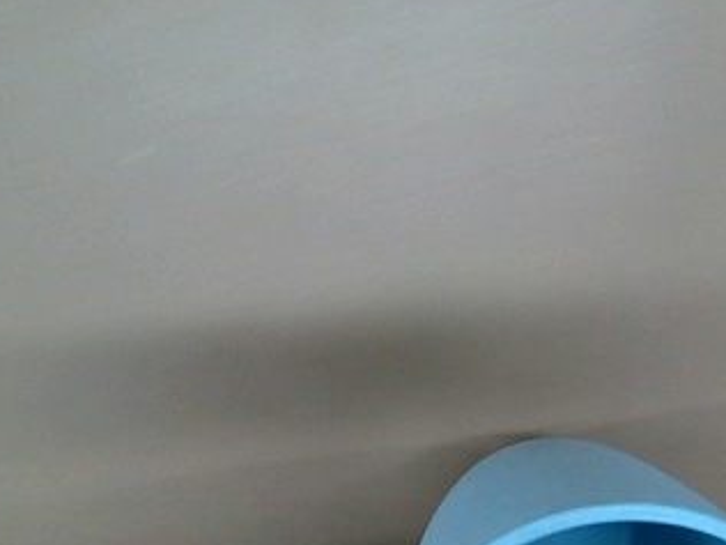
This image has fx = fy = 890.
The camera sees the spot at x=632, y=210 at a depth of 240 mm.
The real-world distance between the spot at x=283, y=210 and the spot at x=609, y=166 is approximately 89 mm.
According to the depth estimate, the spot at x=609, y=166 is 239 mm from the camera.
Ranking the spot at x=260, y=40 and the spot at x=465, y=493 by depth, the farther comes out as the spot at x=260, y=40.
